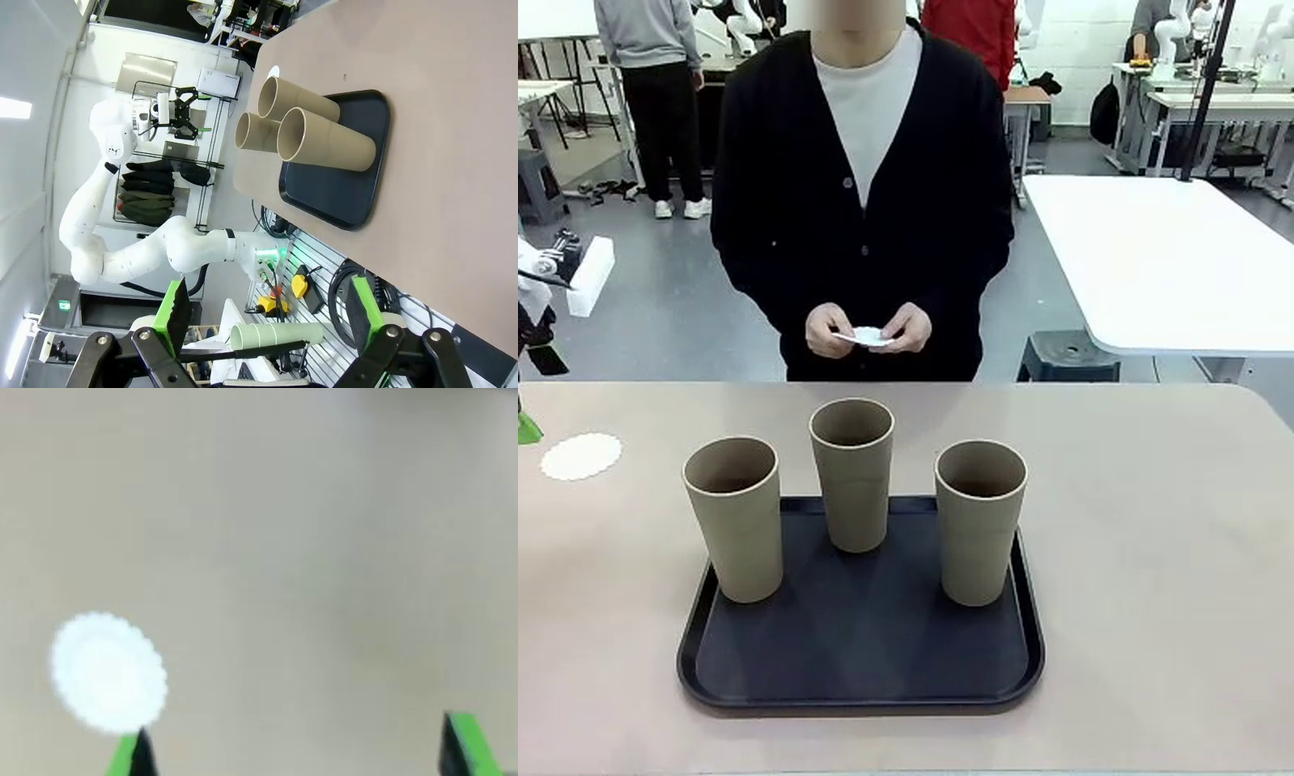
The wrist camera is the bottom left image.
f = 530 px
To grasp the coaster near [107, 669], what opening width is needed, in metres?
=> 0.103 metres
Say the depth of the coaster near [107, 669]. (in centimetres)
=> 38.9 centimetres
